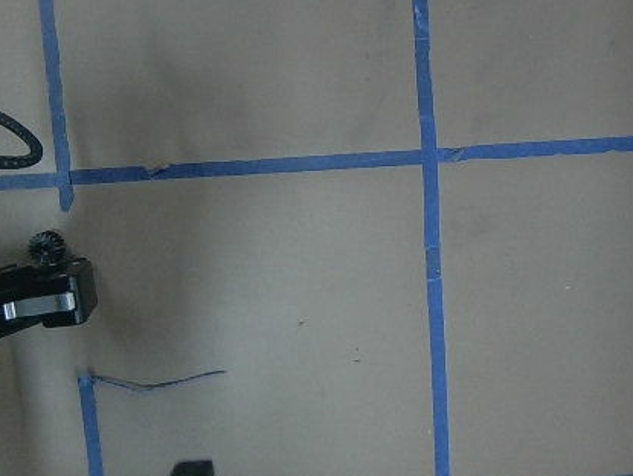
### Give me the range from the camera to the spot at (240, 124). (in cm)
47.6

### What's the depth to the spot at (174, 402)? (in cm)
51.1

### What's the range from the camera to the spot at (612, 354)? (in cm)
48.3

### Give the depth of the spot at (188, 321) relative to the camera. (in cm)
50.1

